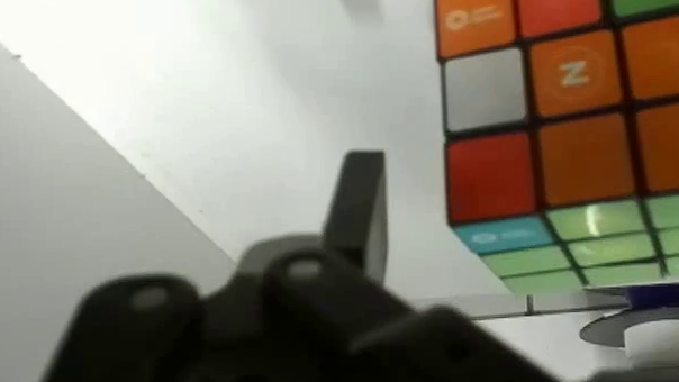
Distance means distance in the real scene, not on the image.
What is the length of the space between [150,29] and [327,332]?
110 millimetres

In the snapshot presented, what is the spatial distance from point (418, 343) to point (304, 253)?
3.2 centimetres

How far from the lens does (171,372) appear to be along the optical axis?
0.330ft

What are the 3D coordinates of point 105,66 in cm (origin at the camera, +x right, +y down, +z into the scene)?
(-5.4, -2.9, 20.4)

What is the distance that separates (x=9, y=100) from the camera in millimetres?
194

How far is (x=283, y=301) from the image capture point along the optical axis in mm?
110

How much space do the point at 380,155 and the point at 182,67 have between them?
7.1 cm

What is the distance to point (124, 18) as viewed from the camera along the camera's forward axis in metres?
0.186

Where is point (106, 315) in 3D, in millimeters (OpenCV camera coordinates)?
(-28, 15, 107)

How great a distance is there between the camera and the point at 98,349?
101 mm

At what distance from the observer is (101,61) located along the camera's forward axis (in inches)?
7.90

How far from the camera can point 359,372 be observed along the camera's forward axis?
0.095 m

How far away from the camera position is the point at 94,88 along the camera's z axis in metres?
0.212

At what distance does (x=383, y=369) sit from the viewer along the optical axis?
0.297ft

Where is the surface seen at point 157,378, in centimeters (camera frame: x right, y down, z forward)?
(-2.0, 2.1, 9.7)
